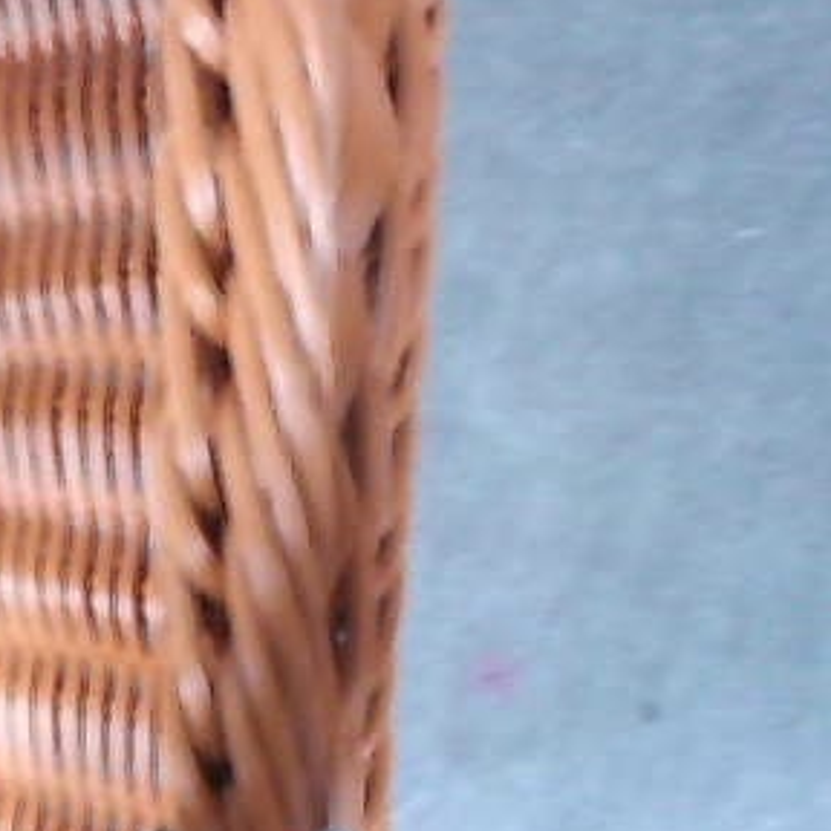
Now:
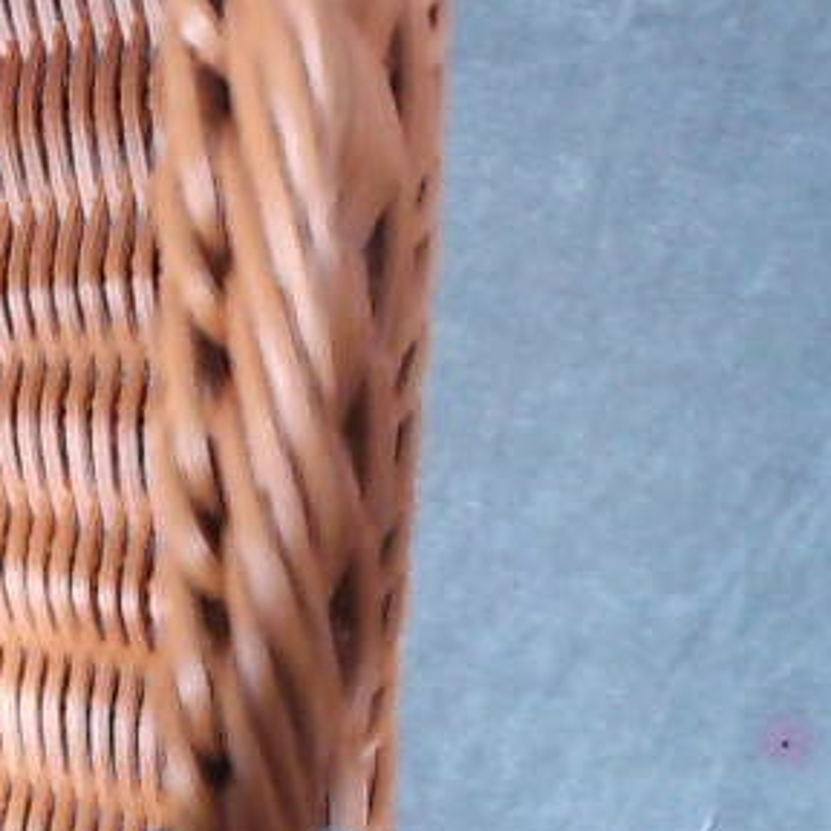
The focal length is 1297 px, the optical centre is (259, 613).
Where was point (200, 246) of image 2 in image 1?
moved
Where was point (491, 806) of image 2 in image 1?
hidden
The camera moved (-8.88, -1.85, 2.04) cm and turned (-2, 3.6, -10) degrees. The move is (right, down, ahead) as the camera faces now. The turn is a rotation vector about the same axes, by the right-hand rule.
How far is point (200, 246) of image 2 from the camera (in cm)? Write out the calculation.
Same point in image 1: it moved, so can't triangulate
Estimated depth ~ 11.2 cm
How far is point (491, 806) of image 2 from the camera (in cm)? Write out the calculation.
Same point in image 1: hidden, so can't triangulate
Estimated depth ~ 32.2 cm
